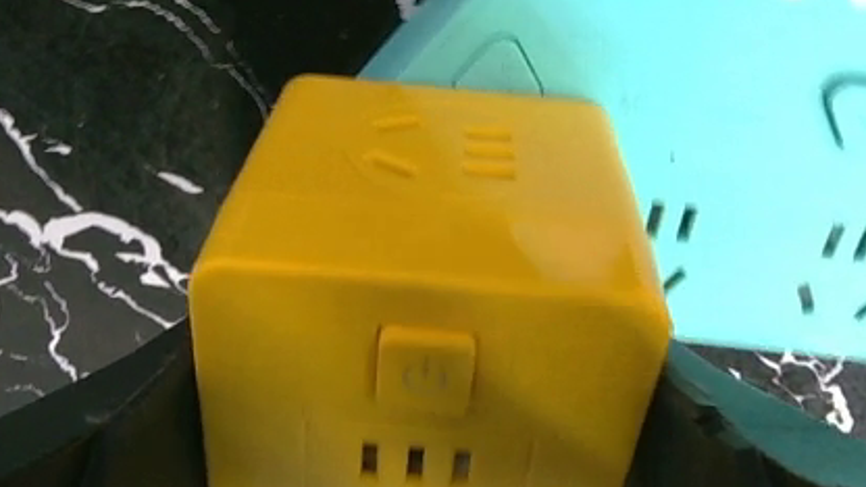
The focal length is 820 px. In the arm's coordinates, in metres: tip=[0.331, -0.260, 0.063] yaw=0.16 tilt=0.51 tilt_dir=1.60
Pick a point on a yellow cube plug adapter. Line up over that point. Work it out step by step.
Yellow cube plug adapter: pixel (431, 356)
Going straight down, the gripper lands at: (427, 318)
Error right in the picture ≈ -0.003 m
Error up in the picture ≈ 0.020 m (measured parallel to the ground, though from here the point appears below the landing spot)
Picture right, in the arm's axes = (cos(yaw), sin(yaw)) = (cos(0.16), sin(0.16)) = (0.987, 0.159)
Picture up, in the arm's axes = (-sin(yaw), cos(yaw)) = (-0.159, 0.987)
Move = error right × picture right + error up × picture up = -0.003 × (0.987, 0.159) + 0.020 × (-0.159, 0.987) = (-0.006, 0.019) m
Target = tip + move = (0.331, -0.260) + (-0.006, 0.019) = (0.325, -0.241) m
Length of the move = √((-0.006)² + 0.019²) = 0.01992 m
Already lined up (within 0.02 m)? 0.01992 < 0.02, so yes
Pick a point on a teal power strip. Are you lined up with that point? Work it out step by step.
Teal power strip: pixel (771, 155)
Going straight down, the gripper lands at: (427, 318)
Error right in the picture ≈ 0.062 m
Error up in the picture ≈ 0.029 m
Picture right, in the arm's axes = (cos(yaw), sin(yaw)) = (cos(0.16), sin(0.16)) = (0.987, 0.159)
Picture up, in the arm's axes = (-sin(yaw), cos(yaw)) = (-0.159, 0.987)
Move = error right × picture right + error up × picture up = 0.062 × (0.987, 0.159) + 0.029 × (-0.159, 0.987) = (0.057, 0.038) m
Target = tip + move = (0.331, -0.260) + (0.057, 0.038) = (0.388, -0.222) m
Length of the move = √(0.057² + 0.038²) = 0.069 m
Lined up (within 0.02 m)? 0.069 ≥ 0.02, so no
